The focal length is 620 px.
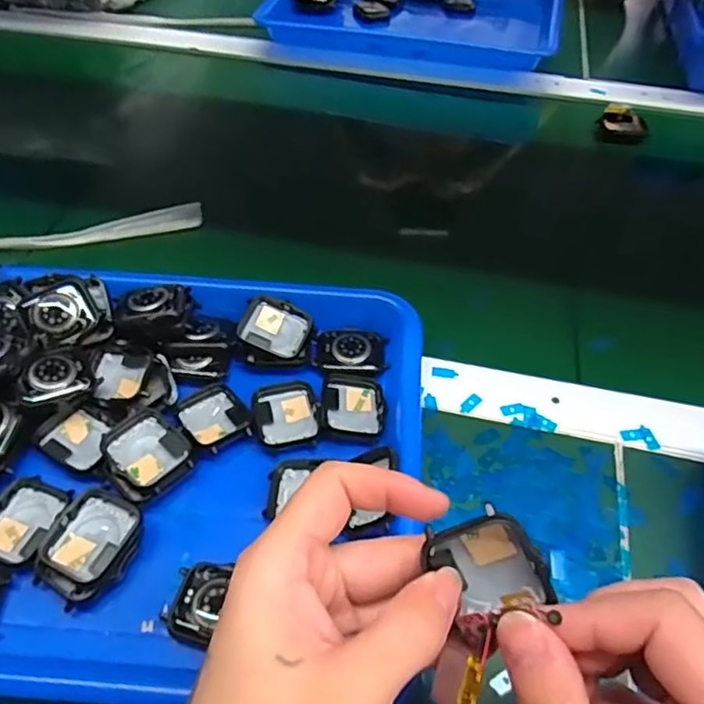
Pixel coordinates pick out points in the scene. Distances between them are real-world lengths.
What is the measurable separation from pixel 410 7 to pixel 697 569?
2.255 ft

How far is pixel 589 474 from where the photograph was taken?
1.180 ft

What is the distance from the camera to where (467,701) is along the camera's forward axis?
20.2 centimetres

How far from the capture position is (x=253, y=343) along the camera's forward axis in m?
0.394

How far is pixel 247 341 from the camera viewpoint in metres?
0.393

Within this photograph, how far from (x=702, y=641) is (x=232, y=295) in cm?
31.9

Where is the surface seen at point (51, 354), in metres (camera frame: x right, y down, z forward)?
(-0.176, 0.002, 0.364)

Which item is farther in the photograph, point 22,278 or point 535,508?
point 22,278

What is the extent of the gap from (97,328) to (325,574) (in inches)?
9.52

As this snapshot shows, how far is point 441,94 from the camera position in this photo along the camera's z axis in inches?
28.19

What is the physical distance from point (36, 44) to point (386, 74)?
434 millimetres

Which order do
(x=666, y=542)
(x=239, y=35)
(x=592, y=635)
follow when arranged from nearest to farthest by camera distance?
(x=592, y=635), (x=666, y=542), (x=239, y=35)

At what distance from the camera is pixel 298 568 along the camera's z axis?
0.203 m

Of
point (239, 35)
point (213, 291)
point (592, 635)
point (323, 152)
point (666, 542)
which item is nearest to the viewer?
point (592, 635)

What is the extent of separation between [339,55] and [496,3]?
0.225 metres

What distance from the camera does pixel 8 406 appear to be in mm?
344

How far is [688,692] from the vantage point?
17.5 cm

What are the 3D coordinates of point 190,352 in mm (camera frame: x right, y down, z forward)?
(-102, 0, 391)

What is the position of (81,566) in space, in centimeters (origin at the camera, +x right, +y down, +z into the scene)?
(-13.2, 10.5, 30.4)

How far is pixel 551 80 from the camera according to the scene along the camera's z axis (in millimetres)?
666

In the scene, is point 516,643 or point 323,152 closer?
point 516,643

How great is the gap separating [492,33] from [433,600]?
0.709m

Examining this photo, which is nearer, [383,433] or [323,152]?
[383,433]
